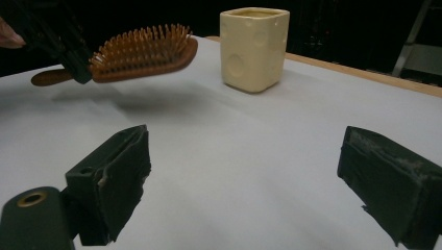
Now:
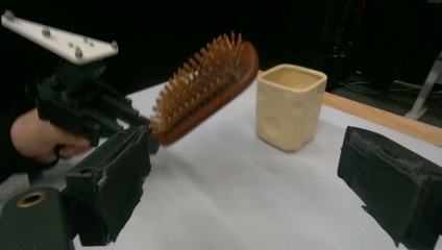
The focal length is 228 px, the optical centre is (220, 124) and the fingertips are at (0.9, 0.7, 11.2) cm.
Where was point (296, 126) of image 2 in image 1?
[259, 60]
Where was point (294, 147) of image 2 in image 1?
[259, 88]
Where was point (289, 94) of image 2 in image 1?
[249, 23]
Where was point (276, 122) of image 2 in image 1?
[240, 59]
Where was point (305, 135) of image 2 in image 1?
[270, 76]
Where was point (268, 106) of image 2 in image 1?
[231, 43]
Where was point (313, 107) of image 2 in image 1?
[275, 42]
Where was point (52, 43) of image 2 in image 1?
out of view
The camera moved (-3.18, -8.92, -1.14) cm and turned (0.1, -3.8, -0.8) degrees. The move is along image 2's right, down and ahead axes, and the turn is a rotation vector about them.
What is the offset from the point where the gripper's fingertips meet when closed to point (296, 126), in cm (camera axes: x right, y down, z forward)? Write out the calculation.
Same point in image 1: (259, 60)
Lens distortion: small
Corrected for the turn = (259, 60) rotated by (-0.1, 3.8, 0.8) degrees = (276, 60)
Shift in y = 60 − 126 = -66 px
Pixels from centre = 60 − 124 = -64 px
Depth = (focal length × move down − pixels from centre × move ahead) ÷ shift = (228 × (-8.92) − (-64) × (-1.14)) ÷ (-66) = (-2033.76 − 72.96) ÷ (-66) = -2106.72 ÷ (-66) = 31.9 cm
Right of the camera = (x − centre x) × depth ÷ focal length = (296 − 220) × 31.9 ÷ 228 = 10.6 cm
Down from the camera = (y − centre y) × depth ÷ focal length = (126 − 124) × 31.9 ÷ 228 = 0.3 cm
Offset = (right, down, depth) − fingertips = (10.6, 0.3, 31.9) − (0.9, 0.7, 11.2) = (9.7, -0.4, 20.7) cm
Would the fingertips close on that exact spot? no
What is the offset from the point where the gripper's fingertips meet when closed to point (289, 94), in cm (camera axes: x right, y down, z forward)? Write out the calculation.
Same point in image 1: (249, 23)
Lens distortion: small
Corrected for the turn = (249, 23) rotated by (-0.1, 3.8, 0.8) degrees = (266, 23)
Shift in y = 23 − 94 = -71 px
Pixels from centre = 23 − 124 = -101 px
Depth = (focal length × move down − pixels from centre × move ahead) ÷ shift = (228 × (-8.92) − (-101) × (-1.14)) ÷ (-71) = (-2033.76 − 115.14) ÷ (-71) = -2148.9 ÷ (-71) = 30.3 cm
Right of the camera = (x − centre x) × depth ÷ focal length = (289 − 220) × 30.3 ÷ 228 = 9.2 cm
Down from the camera = (y − centre y) × depth ÷ focal length = (94 − 124) × 30.3 ÷ 228 = -4.0 cm
Offset = (right, down, depth) − fingertips = (9.2, -4.0, 30.3) − (0.9, 0.7, 11.2) = (8.3, -4.7, 19.1) cm
Would the fingertips close on that exact spot? no
